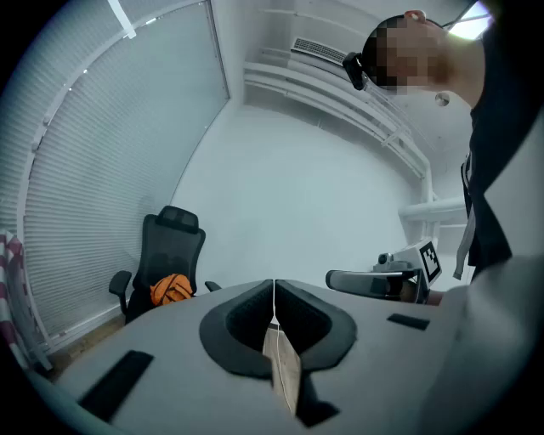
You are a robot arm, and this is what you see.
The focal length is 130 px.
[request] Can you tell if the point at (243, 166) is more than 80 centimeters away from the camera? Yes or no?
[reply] Yes
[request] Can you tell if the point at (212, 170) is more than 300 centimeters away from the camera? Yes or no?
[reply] No
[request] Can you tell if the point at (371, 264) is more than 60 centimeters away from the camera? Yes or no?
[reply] Yes
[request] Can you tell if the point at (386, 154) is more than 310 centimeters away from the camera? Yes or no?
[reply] No
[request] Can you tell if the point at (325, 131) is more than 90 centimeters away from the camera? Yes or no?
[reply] Yes
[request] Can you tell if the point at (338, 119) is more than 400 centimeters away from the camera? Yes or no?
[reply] No
